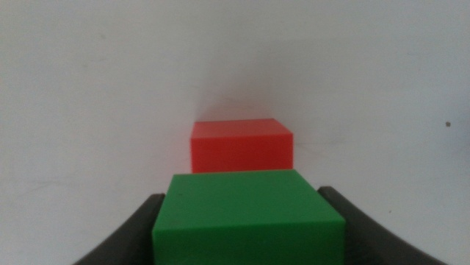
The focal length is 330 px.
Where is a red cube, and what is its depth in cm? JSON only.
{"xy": [247, 144], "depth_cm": 16.7}
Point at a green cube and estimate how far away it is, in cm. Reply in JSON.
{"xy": [248, 217], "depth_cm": 9.4}
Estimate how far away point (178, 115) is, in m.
0.20
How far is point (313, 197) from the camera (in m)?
0.11
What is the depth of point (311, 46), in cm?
20.6
